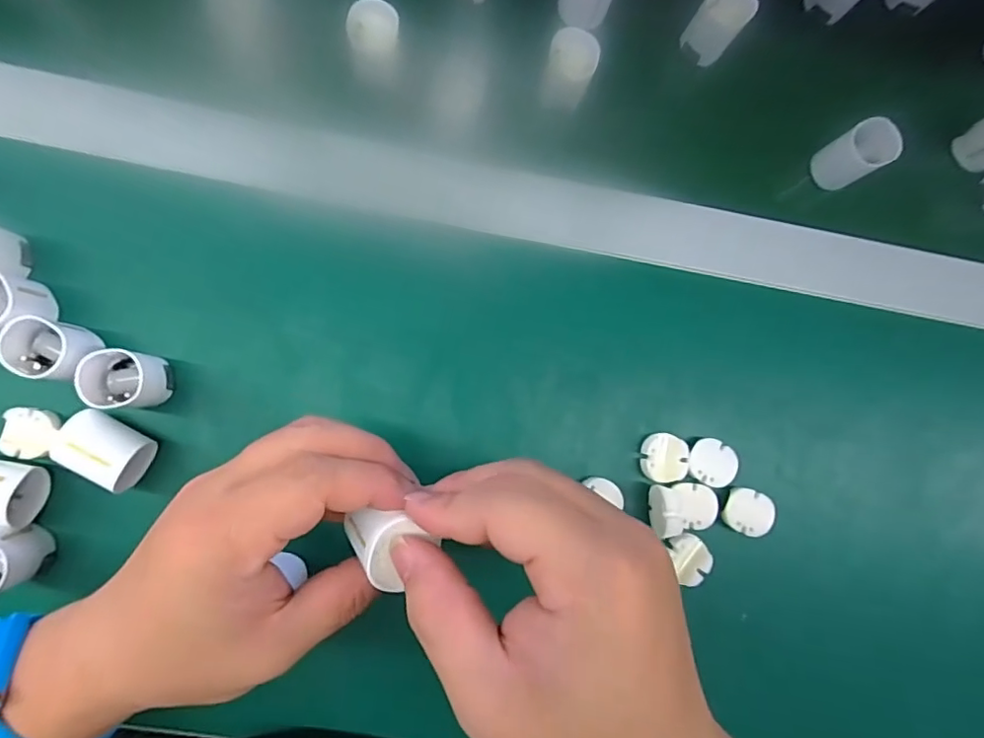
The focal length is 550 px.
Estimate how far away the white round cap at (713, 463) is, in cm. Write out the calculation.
Endpoints: (688, 462), (739, 462)
True size ≈ 2.9 cm
Size in pixels = 739 − 688 = 51 px
Depth = focal length × true size / size in pixels = 550 × 2.9 / 51 = 31.3 cm
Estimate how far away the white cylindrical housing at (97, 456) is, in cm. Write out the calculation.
Endpoints: (60, 427), (145, 473)
True size ≈ 4.9 cm
Size in pixels = √((145 − 60)² + (473 − 427)²) = 97 px
Depth = focal length × true size / size in pixels = 550 × 4.9 / 97 = 27.8 cm
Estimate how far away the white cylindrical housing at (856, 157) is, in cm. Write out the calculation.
Endpoints: (811, 176), (899, 130)
True size ≈ 5.9 cm
Size in pixels = √((899 − 811)² + (176 − 130)²) = 99 px
Depth = focal length × true size / size in pixels = 550 × 5.9 / 99 = 32.8 cm
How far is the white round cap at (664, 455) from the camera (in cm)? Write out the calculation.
Endpoints: (664, 432), (664, 484)
True size ≈ 3.0 cm
Size in pixels = 484 − 432 = 52 px
Depth = focal length × true size / size in pixels = 550 × 3.0 / 52 = 31.7 cm
